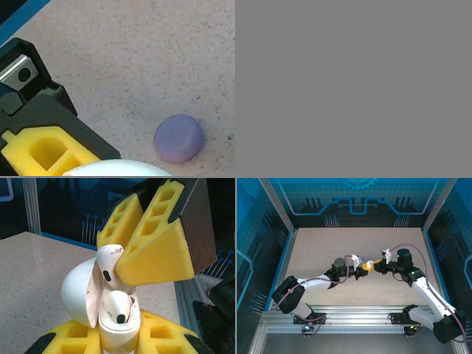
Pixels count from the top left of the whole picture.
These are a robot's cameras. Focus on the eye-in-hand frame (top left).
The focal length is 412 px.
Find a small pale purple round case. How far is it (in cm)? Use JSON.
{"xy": [179, 138], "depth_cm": 39.2}
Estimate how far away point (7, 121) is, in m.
0.137
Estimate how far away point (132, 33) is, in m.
0.553
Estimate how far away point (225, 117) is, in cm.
40.5
